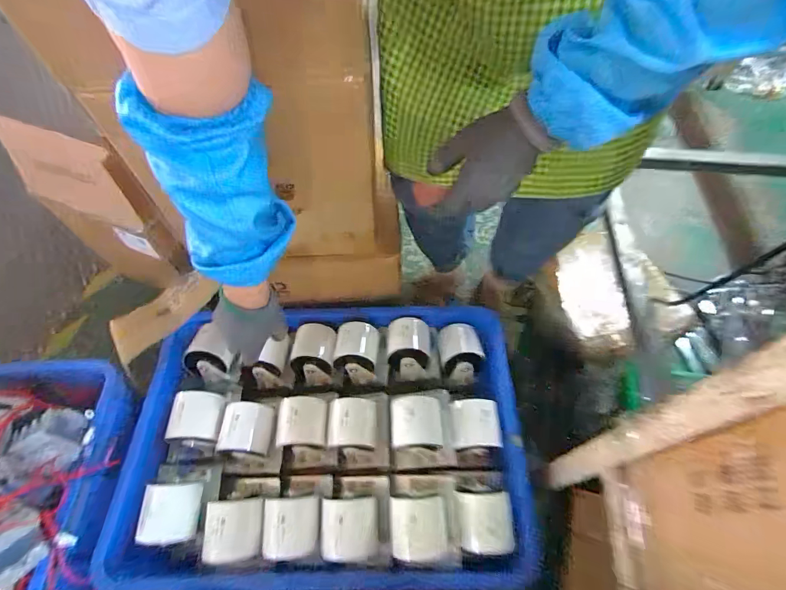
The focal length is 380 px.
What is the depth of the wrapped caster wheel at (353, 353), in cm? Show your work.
Opposite edges: (356, 321), (356, 384)
Physical span ≈ 11.7 cm
Span in the image = 384 - 321 = 63 px
Depth = focal length * physical span / span in the image = 380 * 11.7 / 63 = 70.6 cm
